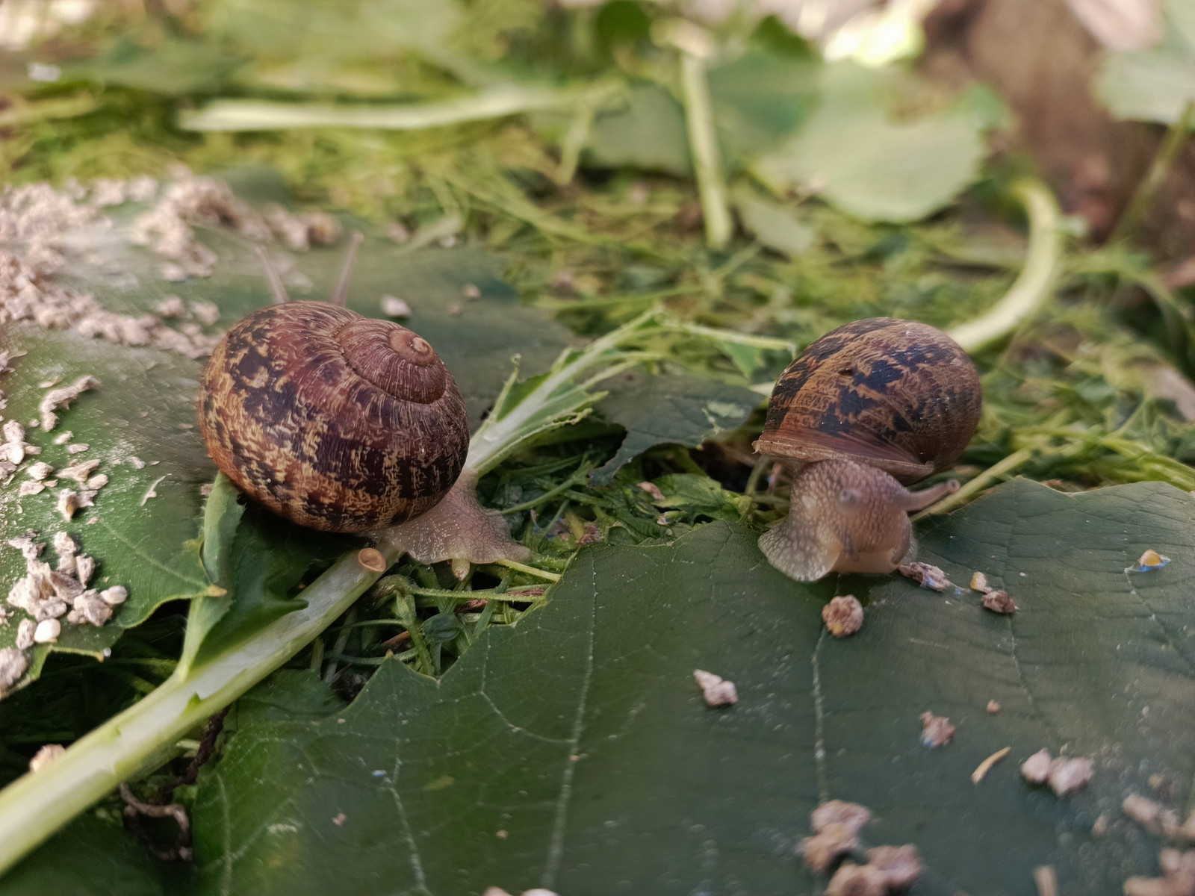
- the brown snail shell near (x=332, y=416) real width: 30 mm
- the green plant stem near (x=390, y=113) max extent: 98 mm
